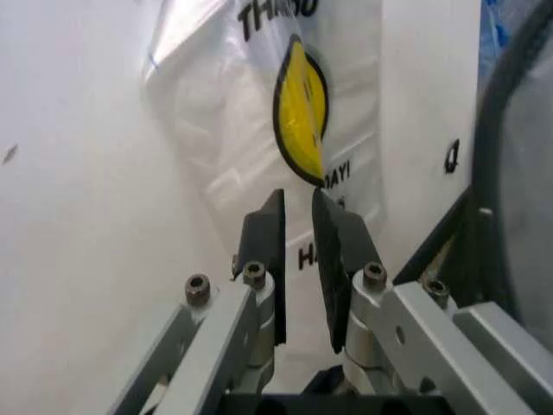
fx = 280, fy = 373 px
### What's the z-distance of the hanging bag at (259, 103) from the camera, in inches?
9.5 inches

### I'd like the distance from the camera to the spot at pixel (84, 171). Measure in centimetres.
23.3 centimetres

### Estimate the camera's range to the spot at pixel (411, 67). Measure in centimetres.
46.4 centimetres

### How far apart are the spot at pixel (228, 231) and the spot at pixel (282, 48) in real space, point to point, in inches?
5.5 inches

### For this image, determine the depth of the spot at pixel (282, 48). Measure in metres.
0.234 metres

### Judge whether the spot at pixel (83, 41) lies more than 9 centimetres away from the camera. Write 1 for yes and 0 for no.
1

